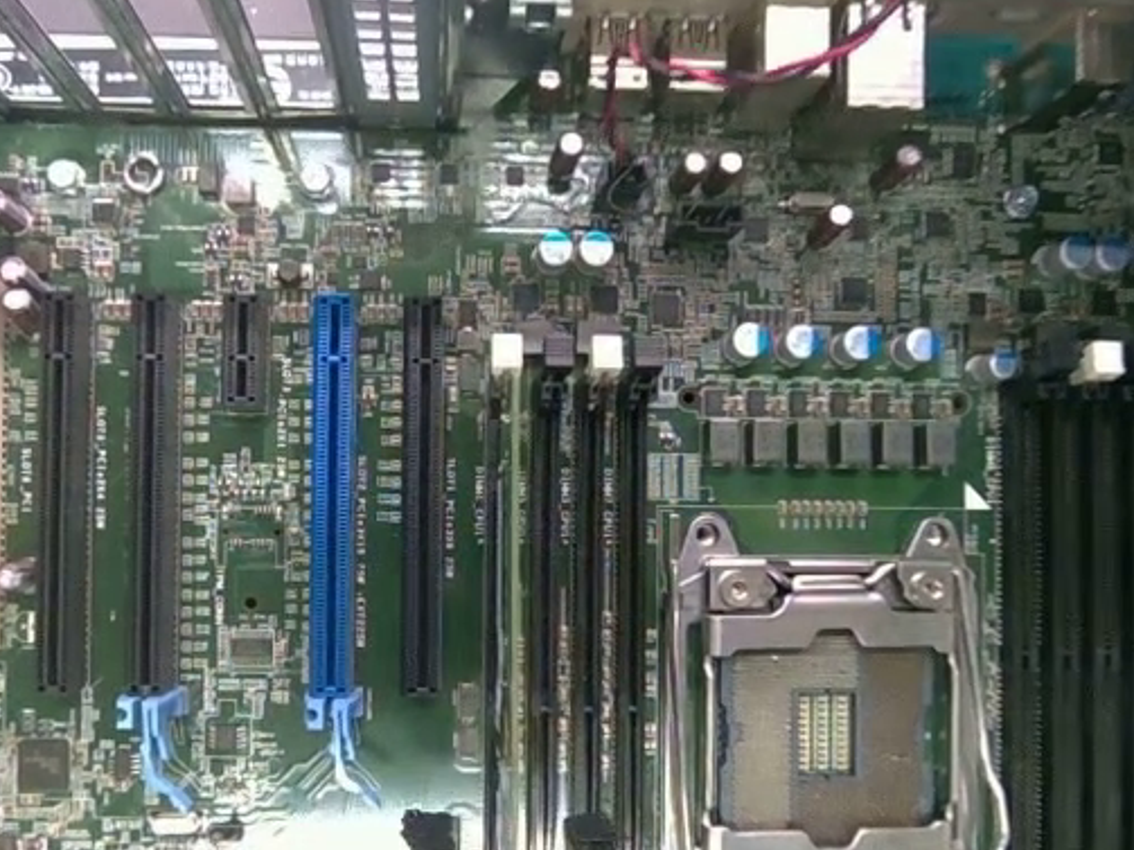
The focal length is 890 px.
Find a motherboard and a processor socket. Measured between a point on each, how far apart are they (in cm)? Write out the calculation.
Motherboard: at (512, 479), depth ≈ 20.8 cm
Processor socket: at (828, 774), depth ≈ 20.8 cm
Offset in the image plane ≈ 10.2 cm
Depth offset = 20.8 - 20.8 = 0.0 cm
Straight-line distance = √(offset in the image plane² + depth offset²) = √(10.2² + 0.0²) = 10.2 cm
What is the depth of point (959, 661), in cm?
21.1
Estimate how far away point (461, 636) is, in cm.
20.8
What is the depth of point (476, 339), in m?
0.209
